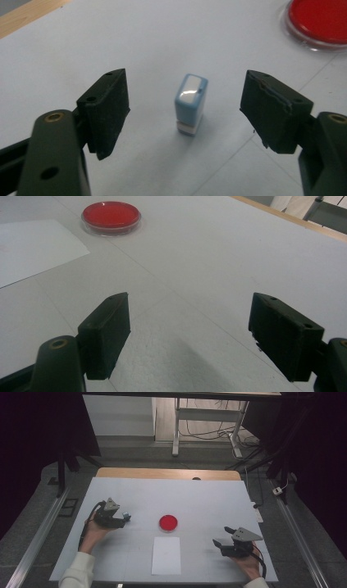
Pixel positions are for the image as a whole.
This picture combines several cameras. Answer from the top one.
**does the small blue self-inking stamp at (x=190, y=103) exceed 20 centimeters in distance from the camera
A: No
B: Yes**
A: No

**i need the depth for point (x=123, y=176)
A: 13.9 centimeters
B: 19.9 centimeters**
A: 13.9 centimeters

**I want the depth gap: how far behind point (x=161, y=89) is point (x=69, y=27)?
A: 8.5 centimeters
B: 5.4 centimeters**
B: 5.4 centimeters

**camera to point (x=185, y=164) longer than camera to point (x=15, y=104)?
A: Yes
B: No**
B: No

